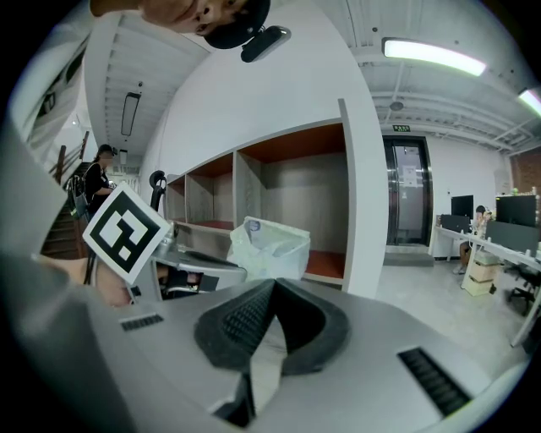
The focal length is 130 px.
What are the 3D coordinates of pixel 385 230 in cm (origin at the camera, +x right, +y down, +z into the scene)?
(26.4, 3.6, 24.7)

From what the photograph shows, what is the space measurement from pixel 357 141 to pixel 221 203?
51.2cm

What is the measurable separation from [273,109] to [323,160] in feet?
0.863

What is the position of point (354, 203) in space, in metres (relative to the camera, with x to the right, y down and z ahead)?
(0.121, -0.018, 0.174)

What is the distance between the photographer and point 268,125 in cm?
37.9

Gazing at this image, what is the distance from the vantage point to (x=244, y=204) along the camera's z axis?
0.321m

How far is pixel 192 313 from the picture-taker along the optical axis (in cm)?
4.7

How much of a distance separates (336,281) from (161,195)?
5.021ft

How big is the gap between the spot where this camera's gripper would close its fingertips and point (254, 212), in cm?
26.0

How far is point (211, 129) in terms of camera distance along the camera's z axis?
54.5 cm

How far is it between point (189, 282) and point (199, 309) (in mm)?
98

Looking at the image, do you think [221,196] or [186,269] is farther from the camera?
[221,196]

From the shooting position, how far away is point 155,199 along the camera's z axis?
75.4cm

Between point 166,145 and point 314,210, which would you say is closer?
point 314,210

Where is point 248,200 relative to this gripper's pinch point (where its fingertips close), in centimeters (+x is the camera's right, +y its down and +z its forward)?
(-6.2, -9.4, 22.6)

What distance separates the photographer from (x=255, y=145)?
267 millimetres

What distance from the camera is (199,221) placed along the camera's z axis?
1.614 feet

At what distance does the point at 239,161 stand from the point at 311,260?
0.293m

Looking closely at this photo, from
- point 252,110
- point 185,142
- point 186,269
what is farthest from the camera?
point 185,142

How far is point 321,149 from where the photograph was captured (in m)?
0.275

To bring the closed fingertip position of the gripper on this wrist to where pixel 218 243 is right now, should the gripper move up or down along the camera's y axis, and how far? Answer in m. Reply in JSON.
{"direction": "down", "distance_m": 0.080}

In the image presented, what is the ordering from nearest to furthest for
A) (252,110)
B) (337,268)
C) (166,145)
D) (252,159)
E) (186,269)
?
(186,269)
(337,268)
(252,159)
(252,110)
(166,145)

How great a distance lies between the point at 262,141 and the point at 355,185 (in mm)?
199

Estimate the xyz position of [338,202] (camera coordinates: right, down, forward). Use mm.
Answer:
(159, -32, 296)

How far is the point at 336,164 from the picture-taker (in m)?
0.291

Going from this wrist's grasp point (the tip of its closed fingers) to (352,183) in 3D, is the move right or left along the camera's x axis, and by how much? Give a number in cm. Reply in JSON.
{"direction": "right", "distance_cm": 12.6}

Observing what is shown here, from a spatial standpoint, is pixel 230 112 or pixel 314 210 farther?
pixel 230 112
